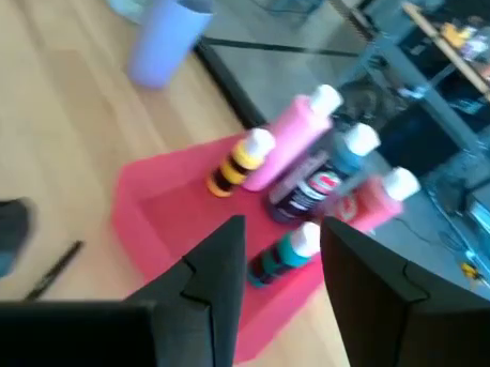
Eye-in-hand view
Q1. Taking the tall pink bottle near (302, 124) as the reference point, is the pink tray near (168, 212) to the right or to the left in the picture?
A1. Left

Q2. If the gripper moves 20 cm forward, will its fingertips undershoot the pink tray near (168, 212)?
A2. Yep

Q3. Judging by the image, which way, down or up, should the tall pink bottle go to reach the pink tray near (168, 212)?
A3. Down

